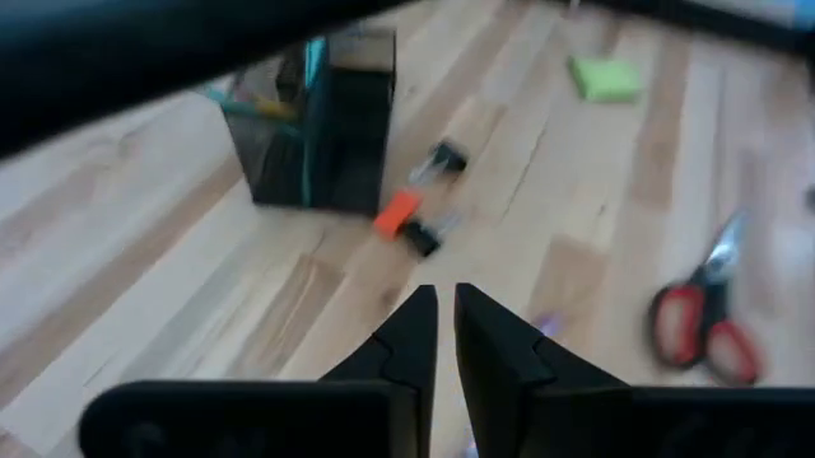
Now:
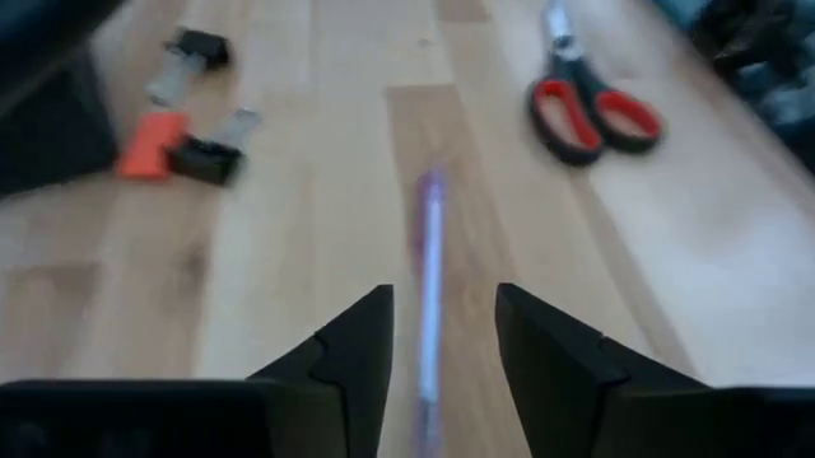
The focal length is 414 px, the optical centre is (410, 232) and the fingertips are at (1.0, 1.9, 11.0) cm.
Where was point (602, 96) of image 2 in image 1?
[723, 323]
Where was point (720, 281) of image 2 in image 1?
out of view
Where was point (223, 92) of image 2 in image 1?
[450, 188]
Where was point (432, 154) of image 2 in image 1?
[560, 302]
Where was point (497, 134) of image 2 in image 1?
[616, 311]
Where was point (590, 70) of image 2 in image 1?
[725, 297]
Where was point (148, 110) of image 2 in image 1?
[402, 185]
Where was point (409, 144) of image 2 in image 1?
[548, 287]
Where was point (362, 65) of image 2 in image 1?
[547, 209]
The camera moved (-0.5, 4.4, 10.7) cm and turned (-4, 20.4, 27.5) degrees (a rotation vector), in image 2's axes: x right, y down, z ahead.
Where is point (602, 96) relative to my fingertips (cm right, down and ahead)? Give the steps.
Match in image 1: (723, 323)
Lens distortion: small
Corrected for the turn = (723, 323) rotated by (4, -20.4, -27.5) degrees = (537, 185)
Disparity in y = 185 - 96 = 89 px
Pixels from centre = 185 - 232 = -47 px
Depth = (focal length * move down - pixels from centre * move ahead) / disparity = (414 * 4.4 - (-47) * 10.7) / 89 = (1821.6 - (-502.9)) / 89 = 2324.5 / 89 = 26.1 cm
Right of the camera: about 12.3 cm
Down from the camera: about -8.7 cm
Offset = (right, down, depth) - fingertips = (12.3, -8.7, 26.1) - (1.0, 1.9, 11.0) = (11.3, -10.6, 15.1) cm
Is that point where the fingertips would close? no
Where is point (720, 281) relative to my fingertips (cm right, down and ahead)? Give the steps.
Match in image 1: out of view, so can't triangulate
Estimated depth: about 19.1 cm
Right of the camera: about 14.5 cm
Down from the camera: about 2.3 cm
Offset = (right, down, depth) - fingertips = (14.5, 2.3, 19.1) - (1.0, 1.9, 11.0) = (13.5, 0.4, 8.1) cm
Is that point where the fingertips would close? no
